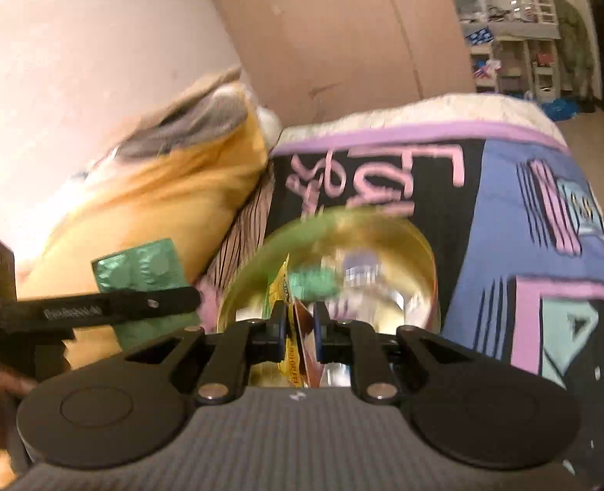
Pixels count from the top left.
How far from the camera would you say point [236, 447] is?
1.6 in
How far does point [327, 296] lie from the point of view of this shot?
14.2 in
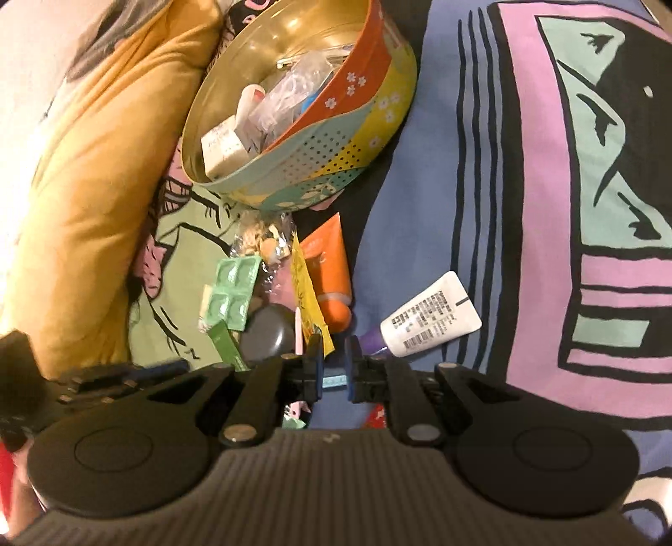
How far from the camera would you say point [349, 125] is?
8.3 in
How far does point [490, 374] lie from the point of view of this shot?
6.1 in
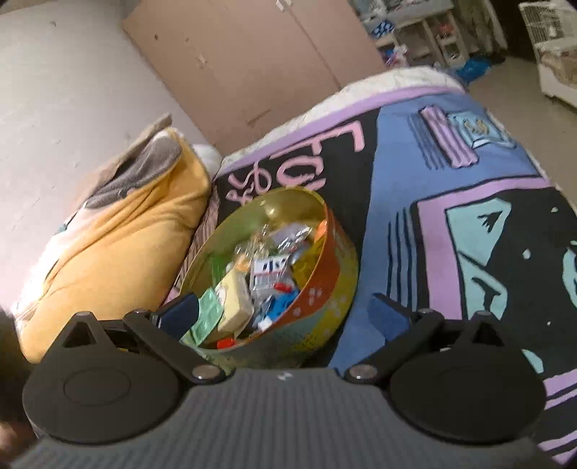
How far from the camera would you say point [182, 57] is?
70.1 in
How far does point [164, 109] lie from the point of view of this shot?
73.6 in
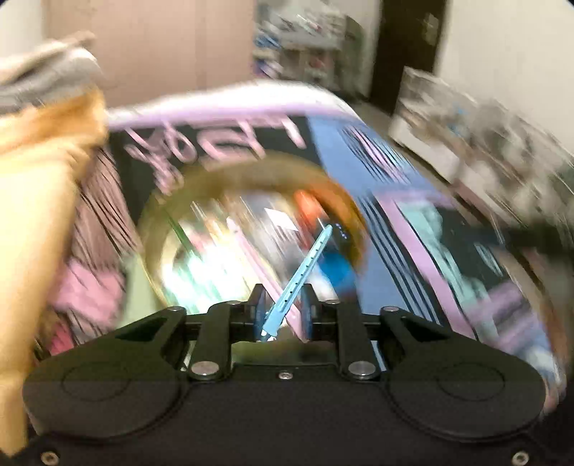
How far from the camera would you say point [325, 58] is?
86.5 in
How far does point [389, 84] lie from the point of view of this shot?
88.7 in
